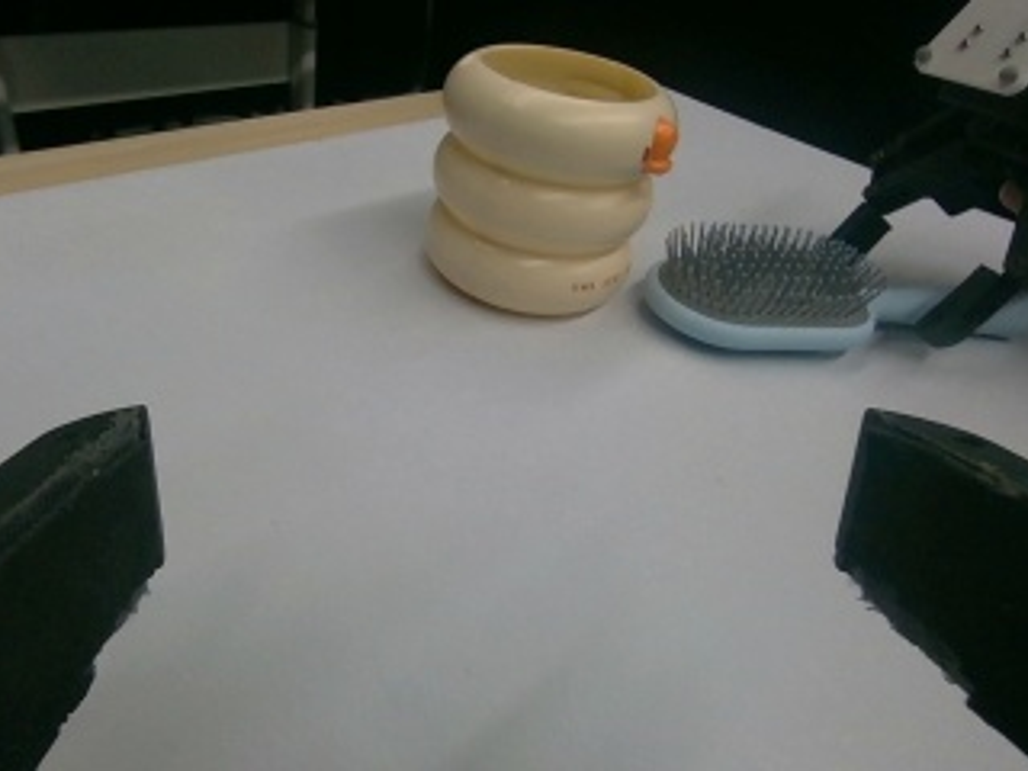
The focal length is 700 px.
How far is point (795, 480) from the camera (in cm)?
27.1
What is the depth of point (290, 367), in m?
0.28
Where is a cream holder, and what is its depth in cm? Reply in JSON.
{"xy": [563, 120], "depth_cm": 27.1}
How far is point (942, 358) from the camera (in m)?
0.36
